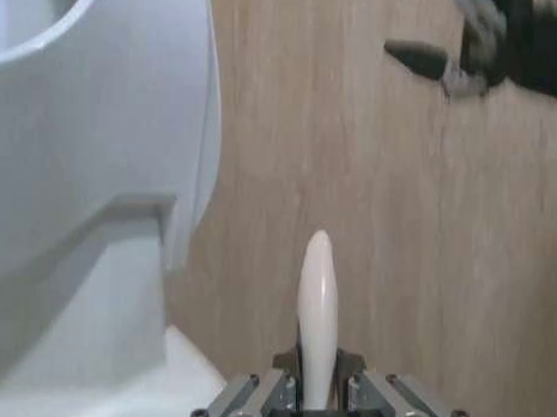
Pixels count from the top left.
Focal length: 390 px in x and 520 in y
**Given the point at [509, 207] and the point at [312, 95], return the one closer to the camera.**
The point at [509, 207].

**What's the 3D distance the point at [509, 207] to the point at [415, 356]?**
19.0 cm.

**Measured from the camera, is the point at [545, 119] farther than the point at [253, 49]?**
No.

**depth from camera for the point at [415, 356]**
50.8 cm.

